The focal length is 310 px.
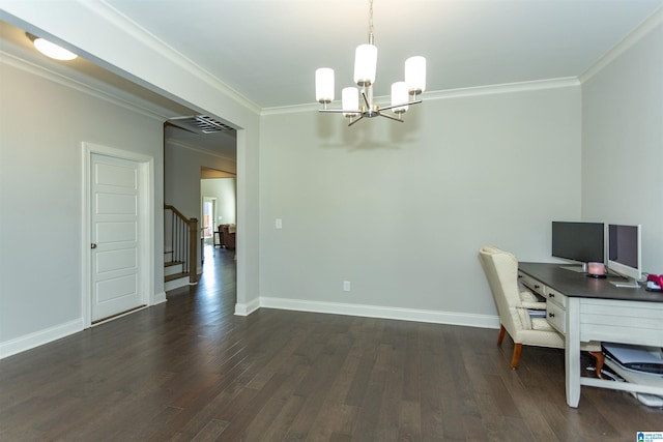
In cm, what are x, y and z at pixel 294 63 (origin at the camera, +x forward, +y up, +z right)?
(304, 155, -36)

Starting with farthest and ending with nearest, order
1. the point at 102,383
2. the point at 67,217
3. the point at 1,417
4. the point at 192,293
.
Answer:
the point at 192,293
the point at 67,217
the point at 102,383
the point at 1,417

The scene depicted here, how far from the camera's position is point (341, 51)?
280 cm

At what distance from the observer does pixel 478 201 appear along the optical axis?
3.67 m

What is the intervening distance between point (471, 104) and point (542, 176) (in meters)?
1.15

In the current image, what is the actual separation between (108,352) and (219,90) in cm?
293

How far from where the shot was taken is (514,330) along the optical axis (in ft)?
8.68

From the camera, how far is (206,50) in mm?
2807

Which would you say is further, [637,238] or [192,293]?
[192,293]

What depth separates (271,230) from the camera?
4414 millimetres

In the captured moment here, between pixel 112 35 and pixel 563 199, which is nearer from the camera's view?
pixel 112 35

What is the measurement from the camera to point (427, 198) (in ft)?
12.5

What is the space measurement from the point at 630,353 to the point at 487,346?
1081 mm

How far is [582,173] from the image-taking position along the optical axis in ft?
11.1

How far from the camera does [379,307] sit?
4.00 m

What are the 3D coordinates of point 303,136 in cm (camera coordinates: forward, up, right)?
(424, 117, -39)

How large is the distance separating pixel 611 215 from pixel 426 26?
2.45m

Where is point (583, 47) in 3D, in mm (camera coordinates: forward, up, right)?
(2758, 1552, 2249)

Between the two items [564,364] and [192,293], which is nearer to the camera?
[564,364]

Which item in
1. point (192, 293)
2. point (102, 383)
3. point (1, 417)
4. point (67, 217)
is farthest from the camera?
point (192, 293)

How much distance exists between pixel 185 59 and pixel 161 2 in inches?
31.5

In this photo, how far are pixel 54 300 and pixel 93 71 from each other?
95.5 inches

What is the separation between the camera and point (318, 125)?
416cm
